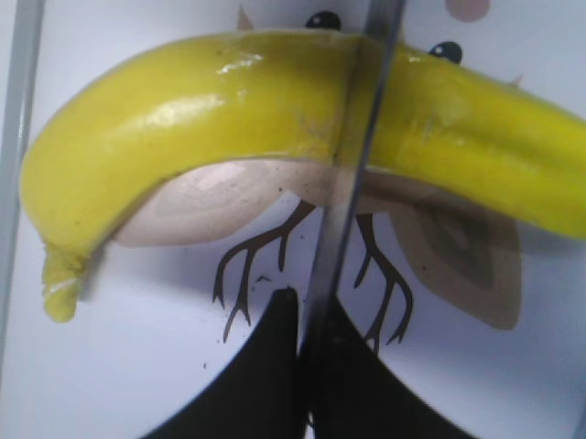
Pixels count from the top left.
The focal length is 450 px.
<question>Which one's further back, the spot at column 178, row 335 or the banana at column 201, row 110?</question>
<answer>It would be the spot at column 178, row 335.</answer>
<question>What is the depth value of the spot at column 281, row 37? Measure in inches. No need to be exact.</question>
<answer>That's 4 inches.</answer>
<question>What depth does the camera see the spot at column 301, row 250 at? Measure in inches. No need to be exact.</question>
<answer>It's 6 inches away.</answer>
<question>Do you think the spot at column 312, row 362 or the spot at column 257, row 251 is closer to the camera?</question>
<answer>The spot at column 312, row 362.</answer>
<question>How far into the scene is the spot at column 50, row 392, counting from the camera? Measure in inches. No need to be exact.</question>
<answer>Roughly 6 inches from the viewpoint.</answer>
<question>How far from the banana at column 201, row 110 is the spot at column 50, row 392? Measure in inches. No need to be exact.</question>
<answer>Roughly 5 inches in a straight line.</answer>
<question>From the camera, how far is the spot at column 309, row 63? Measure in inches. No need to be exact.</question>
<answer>The spot at column 309, row 63 sits about 4 inches away.</answer>
